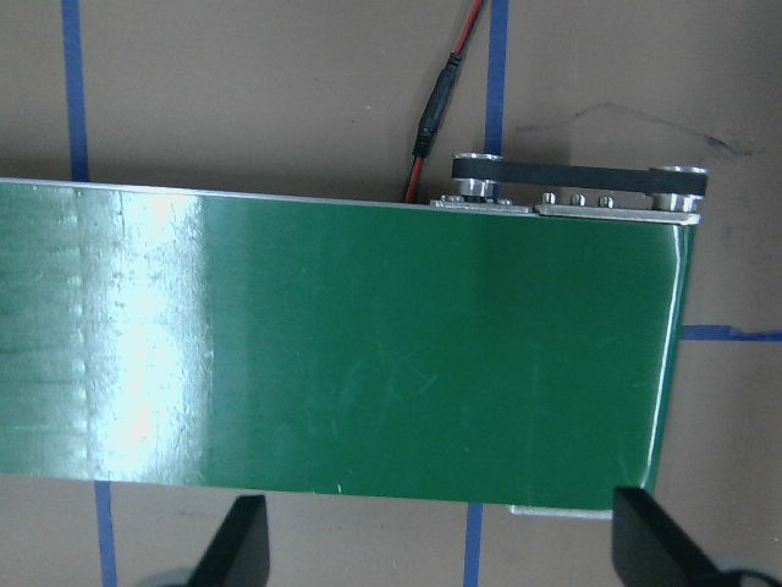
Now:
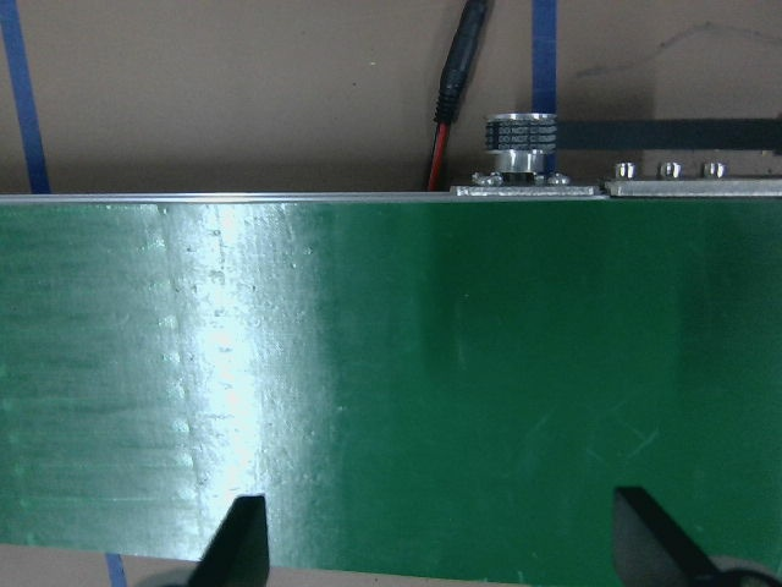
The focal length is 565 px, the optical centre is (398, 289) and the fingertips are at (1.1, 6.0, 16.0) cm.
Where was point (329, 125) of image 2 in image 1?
[330, 150]
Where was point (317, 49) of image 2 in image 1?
[326, 92]
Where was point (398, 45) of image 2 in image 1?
[389, 96]
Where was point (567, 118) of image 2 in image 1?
[510, 159]
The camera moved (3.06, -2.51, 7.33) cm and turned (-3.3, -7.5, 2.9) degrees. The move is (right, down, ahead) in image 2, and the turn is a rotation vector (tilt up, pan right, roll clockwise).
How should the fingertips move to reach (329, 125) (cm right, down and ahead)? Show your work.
Match in image 1: (330, 150)
Lens distortion: small
Corrected for the turn = (330, 150) rotated by (3.3, 7.5, -2.9) degrees = (396, 118)
Disparity in x = 396 - 329 = 67 px
Pixels from centre = 396 - 398 = -2 px
Depth = (focal length * move right - pixels from centre * move ahead) / disparity = (565 * 3.06 - (-2) * 7.33) / 67 = (1728.9 - (-14.66)) / 67 = 1743.56 / 67 = 26.0 cm
Right of the camera = (x - centre x) * depth / focal length = (329 - 398) * 26.0 / 565 = -3.2 cm
Down from the camera = (y - centre y) * depth / focal length = (125 - 289) * 26.0 / 565 = -7.5 cm
Offset = (right, down, depth) - fingertips = (-3.2, -7.5, 26.0) - (1.1, 6.0, 16.0) = (-4.3, -13.5, 10.0) cm
If I closed now, would that point be between the fingertips? no
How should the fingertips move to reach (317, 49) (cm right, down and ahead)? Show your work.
Match in image 1: (326, 92)
Lens distortion: small
Corrected for the turn = (326, 92) rotated by (3.3, 7.5, -2.9) degrees = (389, 59)
Disparity in x = 389 - 317 = 72 px
Pixels from centre = 389 - 398 = -9 px
Depth = (focal length * move right - pixels from centre * move ahead) / disparity = (565 * 3.06 - (-9) * 7.33) / 72 = (1728.9 - (-65.97)) / 72 = 1794.87 / 72 = 24.9 cm
Right of the camera = (x - centre x) * depth / focal length = (317 - 398) * 24.9 / 565 = -3.6 cm
Down from the camera = (y - centre y) * depth / focal length = (49 - 289) * 24.9 / 565 = -10.6 cm
Offset = (right, down, depth) - fingertips = (-3.6, -10.6, 24.9) - (1.1, 6.0, 16.0) = (-4.7, -16.6, 8.9) cm
If I closed now, would that point be between the fingertips? no
